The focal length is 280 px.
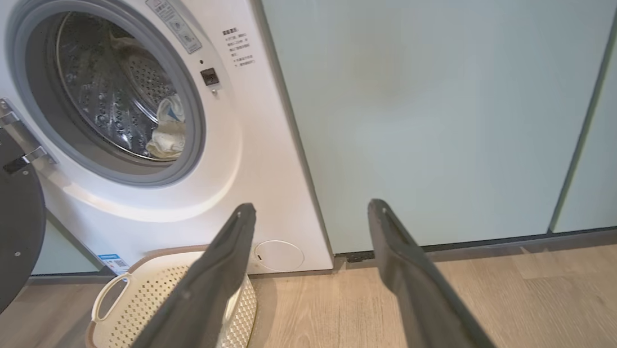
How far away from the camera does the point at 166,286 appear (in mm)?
656

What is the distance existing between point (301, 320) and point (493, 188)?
44.2 cm

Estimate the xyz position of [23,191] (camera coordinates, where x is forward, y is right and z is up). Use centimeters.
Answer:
(48.2, -51.6, -3.2)

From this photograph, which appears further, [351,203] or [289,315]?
[289,315]

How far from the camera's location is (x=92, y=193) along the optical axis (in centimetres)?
56.8

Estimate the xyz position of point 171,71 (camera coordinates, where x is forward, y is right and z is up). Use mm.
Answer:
(401, -200, 149)

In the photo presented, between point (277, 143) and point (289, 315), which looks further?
point (289, 315)

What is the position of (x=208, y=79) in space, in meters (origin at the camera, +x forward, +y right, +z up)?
(0.405, -0.147, 0.139)

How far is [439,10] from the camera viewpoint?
12.40 inches

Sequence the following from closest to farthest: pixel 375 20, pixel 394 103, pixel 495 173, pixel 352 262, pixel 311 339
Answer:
pixel 375 20
pixel 394 103
pixel 495 173
pixel 311 339
pixel 352 262

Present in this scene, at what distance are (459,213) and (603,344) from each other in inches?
11.85

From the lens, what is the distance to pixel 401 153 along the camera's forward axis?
16.94 inches

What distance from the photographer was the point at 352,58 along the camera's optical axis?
14.00 inches

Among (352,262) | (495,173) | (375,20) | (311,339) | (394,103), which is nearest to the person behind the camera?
(375,20)

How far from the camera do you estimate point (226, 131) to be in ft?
1.493

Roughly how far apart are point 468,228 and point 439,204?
8.9 centimetres

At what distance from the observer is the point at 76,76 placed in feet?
2.028

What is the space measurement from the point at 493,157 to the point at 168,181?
57.2 cm

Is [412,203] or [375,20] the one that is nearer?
[375,20]

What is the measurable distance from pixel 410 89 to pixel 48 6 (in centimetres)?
51.4

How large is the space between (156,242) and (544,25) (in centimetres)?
77.6

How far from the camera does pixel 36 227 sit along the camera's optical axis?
0.502m

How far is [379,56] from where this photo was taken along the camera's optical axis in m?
0.350
